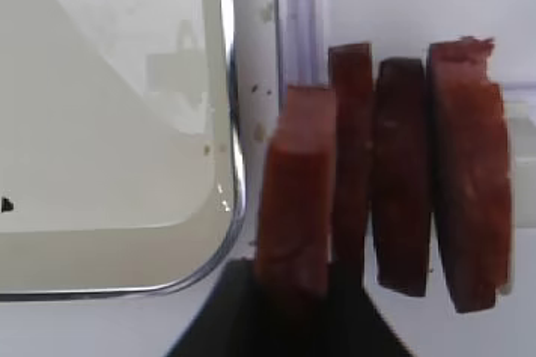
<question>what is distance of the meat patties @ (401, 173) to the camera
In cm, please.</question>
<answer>16.0</answer>
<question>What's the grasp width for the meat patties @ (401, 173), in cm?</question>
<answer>1.3</answer>
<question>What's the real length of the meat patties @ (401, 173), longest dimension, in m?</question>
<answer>0.055</answer>
